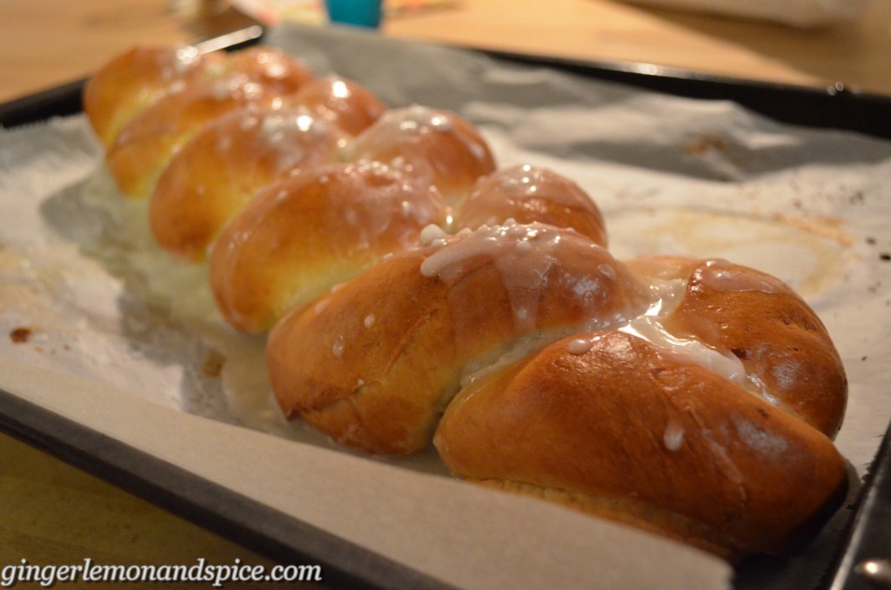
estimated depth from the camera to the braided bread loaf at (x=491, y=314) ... 379 millimetres
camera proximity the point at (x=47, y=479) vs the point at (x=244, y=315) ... the point at (x=47, y=479)
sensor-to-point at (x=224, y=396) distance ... 461 millimetres
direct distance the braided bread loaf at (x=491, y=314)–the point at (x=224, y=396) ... 131 millimetres
